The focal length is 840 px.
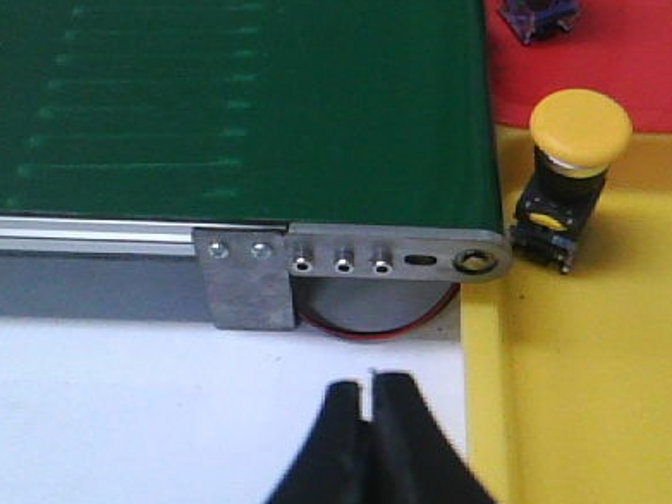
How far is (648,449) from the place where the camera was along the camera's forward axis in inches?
12.71

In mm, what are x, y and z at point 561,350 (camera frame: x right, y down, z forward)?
(92, 40, 347)

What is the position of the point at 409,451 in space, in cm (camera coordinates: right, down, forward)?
(0.8, 2.1, 9.1)

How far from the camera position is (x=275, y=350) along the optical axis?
350 millimetres

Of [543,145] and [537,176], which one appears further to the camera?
[537,176]

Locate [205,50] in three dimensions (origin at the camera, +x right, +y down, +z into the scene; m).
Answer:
(-0.054, -0.083, 0.348)

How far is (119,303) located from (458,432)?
150 mm

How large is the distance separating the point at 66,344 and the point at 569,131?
8.55 inches

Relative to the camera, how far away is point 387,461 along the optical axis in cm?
9.0

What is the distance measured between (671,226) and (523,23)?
13.3cm

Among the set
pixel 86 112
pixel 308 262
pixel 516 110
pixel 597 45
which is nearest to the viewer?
pixel 308 262

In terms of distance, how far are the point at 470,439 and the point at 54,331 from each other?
0.176m

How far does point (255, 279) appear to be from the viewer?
321 mm

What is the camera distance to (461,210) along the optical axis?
0.301 m

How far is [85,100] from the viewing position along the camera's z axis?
332mm

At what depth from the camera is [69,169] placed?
0.313 meters

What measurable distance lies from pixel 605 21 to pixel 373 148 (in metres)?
0.208

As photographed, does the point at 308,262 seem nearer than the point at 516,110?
Yes

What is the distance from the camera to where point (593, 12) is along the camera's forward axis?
18.01 inches

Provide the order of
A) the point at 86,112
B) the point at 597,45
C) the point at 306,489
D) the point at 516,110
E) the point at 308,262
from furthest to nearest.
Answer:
the point at 597,45 > the point at 516,110 > the point at 86,112 > the point at 308,262 > the point at 306,489

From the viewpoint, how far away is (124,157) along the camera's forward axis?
12.44 inches
